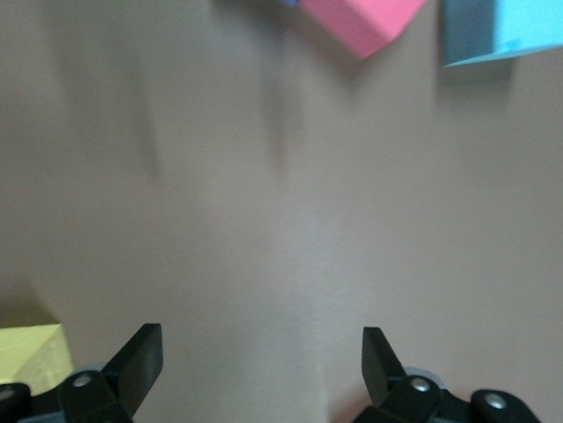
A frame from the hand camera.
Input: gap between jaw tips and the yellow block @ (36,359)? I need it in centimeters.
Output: The yellow block @ (36,359) is 20.5 cm away.
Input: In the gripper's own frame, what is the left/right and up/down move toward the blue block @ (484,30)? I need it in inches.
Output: The gripper should go 5.2 in right and 6.7 in up.
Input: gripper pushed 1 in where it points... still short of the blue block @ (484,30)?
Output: yes
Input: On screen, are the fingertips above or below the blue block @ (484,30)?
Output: In the frame, the fingertips are below the blue block @ (484,30).
